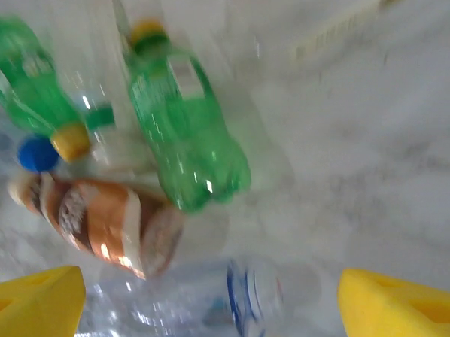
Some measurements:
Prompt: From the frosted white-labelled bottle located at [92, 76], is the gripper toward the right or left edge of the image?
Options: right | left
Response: right

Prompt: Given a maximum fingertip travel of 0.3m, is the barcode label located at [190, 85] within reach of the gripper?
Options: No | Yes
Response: Yes

